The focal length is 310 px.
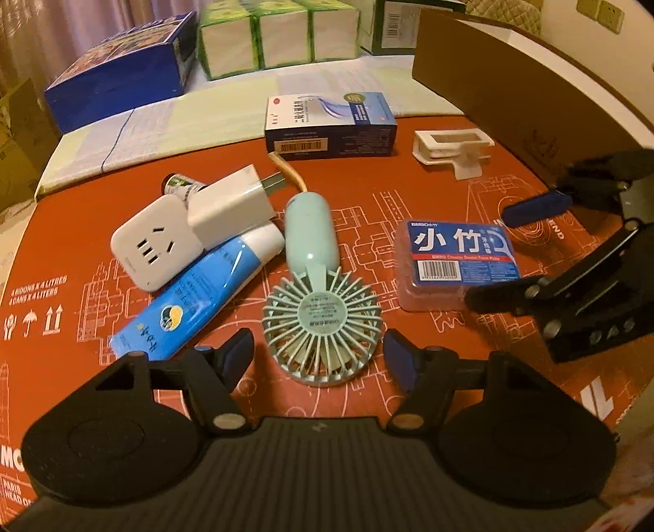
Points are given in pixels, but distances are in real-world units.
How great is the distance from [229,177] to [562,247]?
29.1cm

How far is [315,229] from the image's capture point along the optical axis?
0.580ft

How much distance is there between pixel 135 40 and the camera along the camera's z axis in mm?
323

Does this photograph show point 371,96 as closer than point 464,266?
No

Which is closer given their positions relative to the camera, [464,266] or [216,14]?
[464,266]

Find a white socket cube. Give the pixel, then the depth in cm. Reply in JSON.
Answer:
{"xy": [157, 247], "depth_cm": 17.7}

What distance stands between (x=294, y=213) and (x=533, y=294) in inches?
5.71

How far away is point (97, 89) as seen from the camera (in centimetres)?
30.2

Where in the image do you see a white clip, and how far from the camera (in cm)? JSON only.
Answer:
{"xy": [453, 149], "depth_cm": 25.0}

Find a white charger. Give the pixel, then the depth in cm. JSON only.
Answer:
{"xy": [235, 207], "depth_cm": 17.5}

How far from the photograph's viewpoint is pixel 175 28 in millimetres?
337

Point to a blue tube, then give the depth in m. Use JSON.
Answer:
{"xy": [196, 298], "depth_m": 0.180}

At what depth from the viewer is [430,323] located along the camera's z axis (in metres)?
0.184

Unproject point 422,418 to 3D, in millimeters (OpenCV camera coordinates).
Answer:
(24, 37, 61)

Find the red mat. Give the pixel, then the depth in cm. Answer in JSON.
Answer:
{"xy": [368, 197], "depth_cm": 24.7}

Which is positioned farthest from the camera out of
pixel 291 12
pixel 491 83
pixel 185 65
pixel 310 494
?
pixel 185 65

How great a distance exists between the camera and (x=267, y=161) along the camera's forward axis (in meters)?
0.276

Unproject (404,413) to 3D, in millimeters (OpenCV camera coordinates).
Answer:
(20, 36, 64)

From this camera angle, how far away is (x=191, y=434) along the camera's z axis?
0.174 ft

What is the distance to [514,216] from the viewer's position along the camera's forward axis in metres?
0.186

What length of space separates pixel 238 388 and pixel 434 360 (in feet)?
0.381

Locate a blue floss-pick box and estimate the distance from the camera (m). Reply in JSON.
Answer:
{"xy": [458, 262], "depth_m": 0.173}

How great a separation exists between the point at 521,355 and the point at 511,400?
143mm
